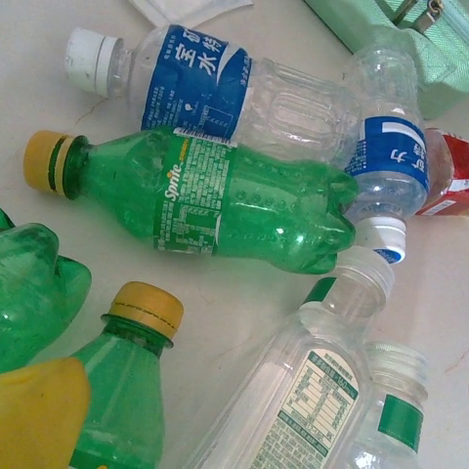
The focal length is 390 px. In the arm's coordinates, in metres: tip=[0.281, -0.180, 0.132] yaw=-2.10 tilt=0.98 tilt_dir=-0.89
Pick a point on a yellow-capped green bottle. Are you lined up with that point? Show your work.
Yellow-capped green bottle: at (130, 381)
Where the gripper would land if lowered vertically: (169, 396)
Error right in the image ~ -0.024 m
Error up in the image ~ 0.003 m
Image right, in the arm's axes = (cos(yaw), sin(yaw)) = (cos(-2.10), sin(-2.10)) = (-0.505, -0.863)
Image up, in the arm's axes = (-sin(yaw), cos(yaw)) = (0.863, -0.505)
Move = error right * image right + error up * image up = -0.024 * (-0.505, -0.863) + 0.003 * (0.863, -0.505) = (0.015, 0.019) m
Goal = tip + move = (0.281, -0.180) + (0.015, 0.019) = (0.296, -0.161) m
Distance to move = sqrt(0.015**2 + 0.019**2) = 0.024 m
Lined up (within 0.02 m)? 0.024 >= 0.02, so no
